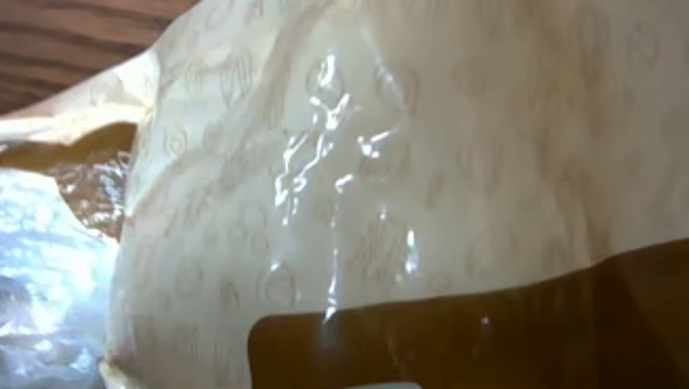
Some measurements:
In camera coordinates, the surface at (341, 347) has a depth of 82mm.
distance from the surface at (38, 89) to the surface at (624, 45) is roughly 111mm
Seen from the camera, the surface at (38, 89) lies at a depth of 140mm.
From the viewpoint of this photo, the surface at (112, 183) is 123mm away.
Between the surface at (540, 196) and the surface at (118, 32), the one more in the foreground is the surface at (540, 196).
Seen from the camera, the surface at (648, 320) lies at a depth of 89mm.
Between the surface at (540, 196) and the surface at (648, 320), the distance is 26mm.
